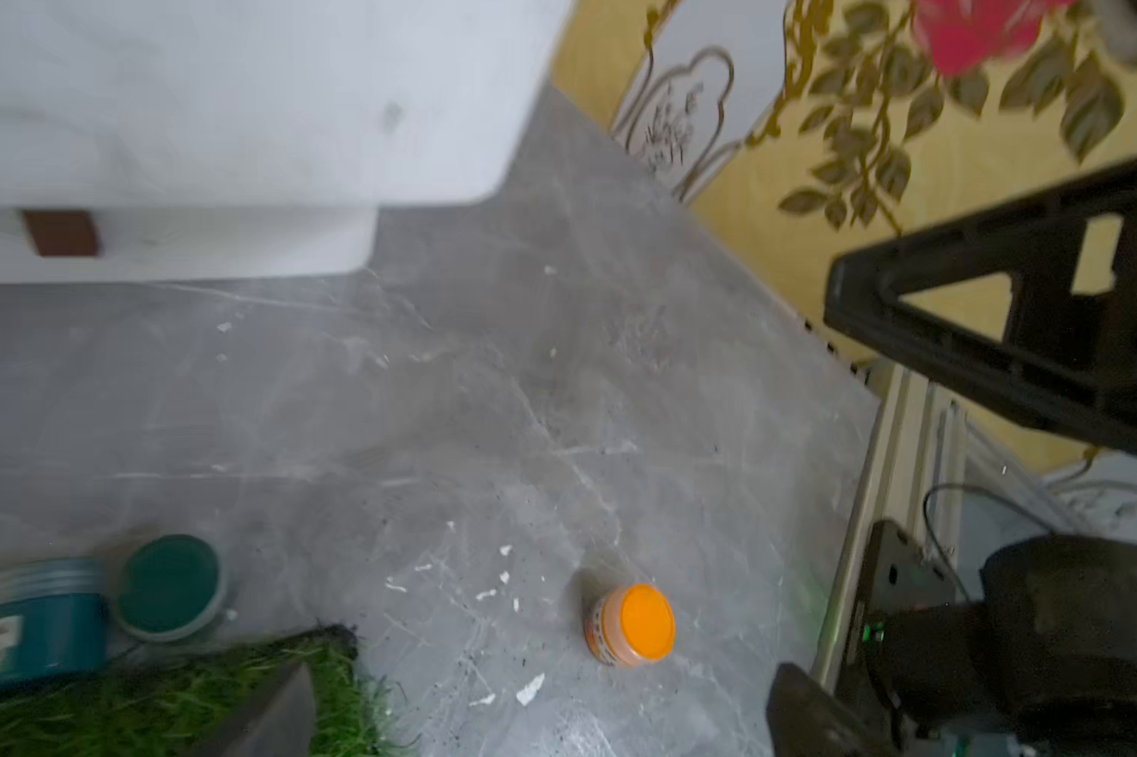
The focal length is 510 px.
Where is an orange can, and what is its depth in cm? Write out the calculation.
Location: (631, 617)
Opposite edges: (585, 636), (673, 617)
Size in pixels = √((673 - 585)² + (636 - 617)²) = 90 px
Actual size ≈ 4.4 cm
Distance from the camera = focal length × actual size / size in pixels = 510 × 4.4 / 90 = 24.9 cm
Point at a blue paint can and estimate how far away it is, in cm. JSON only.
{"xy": [38, 636], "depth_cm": 15.9}
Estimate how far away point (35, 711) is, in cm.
16.5
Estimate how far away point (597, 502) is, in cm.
29.8
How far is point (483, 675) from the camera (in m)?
0.233
